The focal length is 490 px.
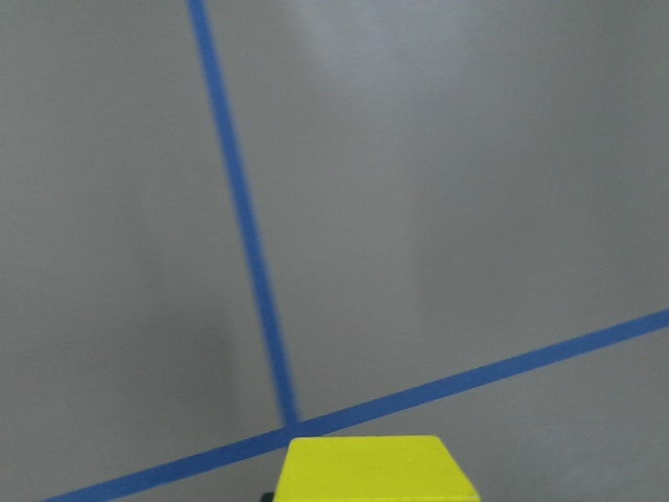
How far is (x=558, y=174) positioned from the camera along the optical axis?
0.985 feet

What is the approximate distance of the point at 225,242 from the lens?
0.907ft

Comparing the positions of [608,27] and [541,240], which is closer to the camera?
[541,240]

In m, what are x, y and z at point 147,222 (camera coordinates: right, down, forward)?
(-0.106, -0.018, 0.275)

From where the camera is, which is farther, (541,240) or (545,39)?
(545,39)

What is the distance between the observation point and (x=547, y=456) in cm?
27.4

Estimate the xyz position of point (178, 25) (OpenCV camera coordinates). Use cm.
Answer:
(-9.5, -13.8, 29.4)

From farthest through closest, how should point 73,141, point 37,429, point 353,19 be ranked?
point 353,19 > point 73,141 > point 37,429

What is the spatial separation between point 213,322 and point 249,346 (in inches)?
0.94

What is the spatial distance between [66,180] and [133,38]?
9.4 centimetres

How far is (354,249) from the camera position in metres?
0.28

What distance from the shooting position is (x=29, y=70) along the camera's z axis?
0.927 feet

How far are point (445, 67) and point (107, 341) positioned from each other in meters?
0.26

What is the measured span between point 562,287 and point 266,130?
20.0 centimetres

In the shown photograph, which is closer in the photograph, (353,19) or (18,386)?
(18,386)

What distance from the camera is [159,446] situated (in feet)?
0.84

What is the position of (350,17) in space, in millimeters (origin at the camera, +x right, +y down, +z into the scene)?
(10, -148, 304)

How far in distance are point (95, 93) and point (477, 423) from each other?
0.951ft

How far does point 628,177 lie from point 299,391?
24.1 centimetres

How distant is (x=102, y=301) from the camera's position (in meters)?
0.27

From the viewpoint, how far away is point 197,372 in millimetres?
265

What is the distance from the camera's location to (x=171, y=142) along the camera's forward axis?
28.3 cm

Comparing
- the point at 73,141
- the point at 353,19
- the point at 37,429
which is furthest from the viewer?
the point at 353,19
